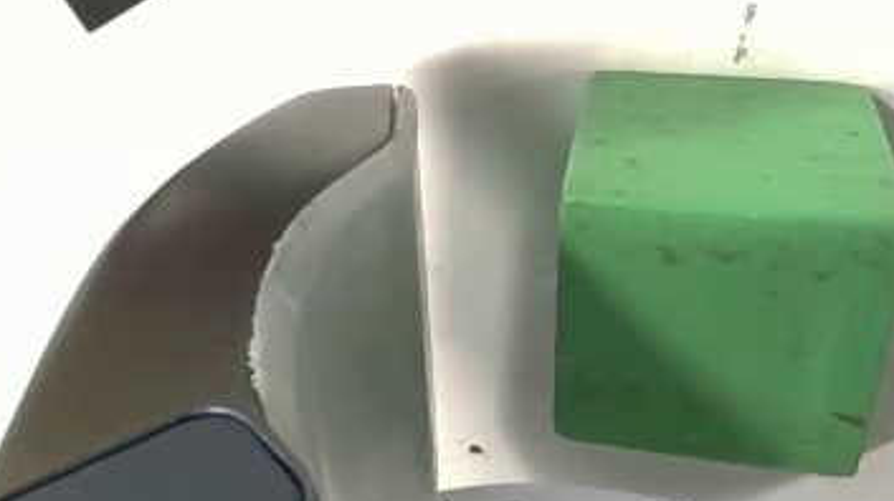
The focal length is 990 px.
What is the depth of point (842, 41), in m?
0.139
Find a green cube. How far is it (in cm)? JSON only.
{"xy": [735, 216], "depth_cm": 11.5}
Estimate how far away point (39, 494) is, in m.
0.070
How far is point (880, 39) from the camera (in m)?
0.138
